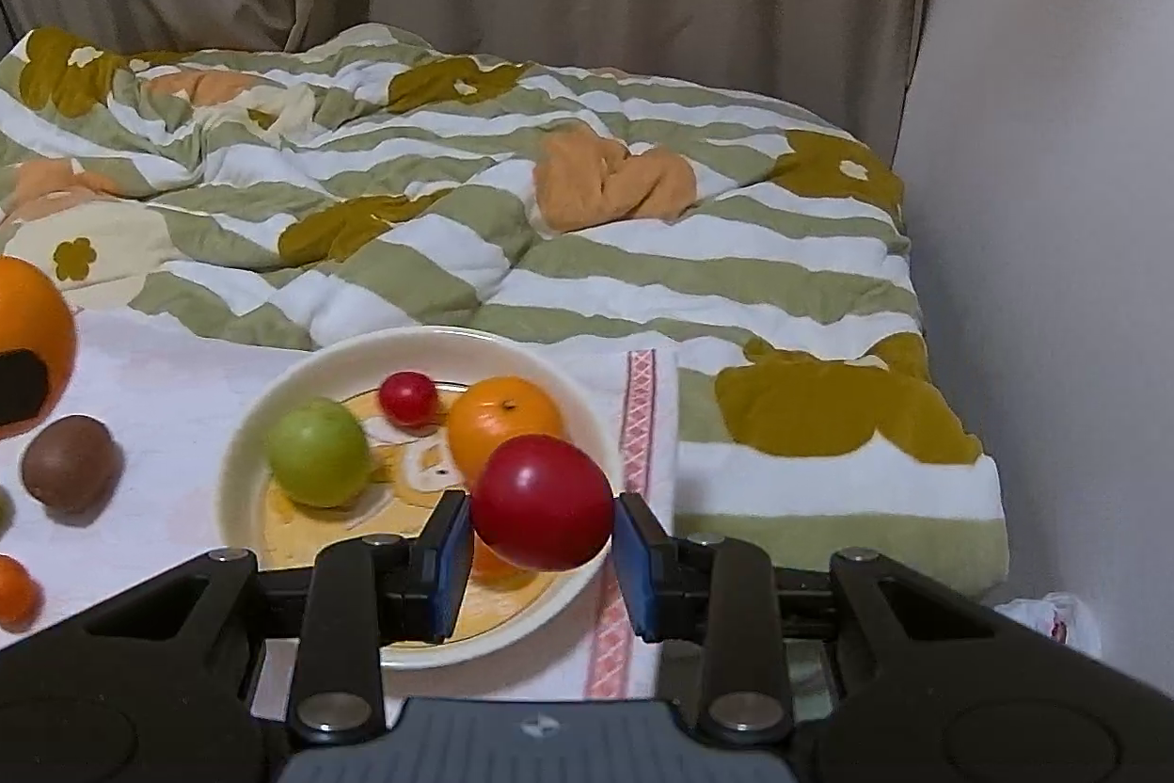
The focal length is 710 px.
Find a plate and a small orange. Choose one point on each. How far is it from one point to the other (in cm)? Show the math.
Plate: pixel (415, 470), depth ≈ 35.8 cm
Small orange: pixel (493, 410), depth ≈ 32.8 cm
Offset across the image ≈ 5.5 cm
Depth offset = 35.8 − 32.8 = 3.0 cm
Distance = √(offset across the image² + depth offset²) = √(5.5² + 3.0²) = 6.3 cm
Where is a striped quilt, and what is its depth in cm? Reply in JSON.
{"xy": [316, 198], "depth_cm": 88.2}
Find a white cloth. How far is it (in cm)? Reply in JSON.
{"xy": [169, 393], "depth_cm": 39.8}
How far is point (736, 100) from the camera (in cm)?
115.8
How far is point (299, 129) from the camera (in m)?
1.06
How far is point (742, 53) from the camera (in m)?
1.29
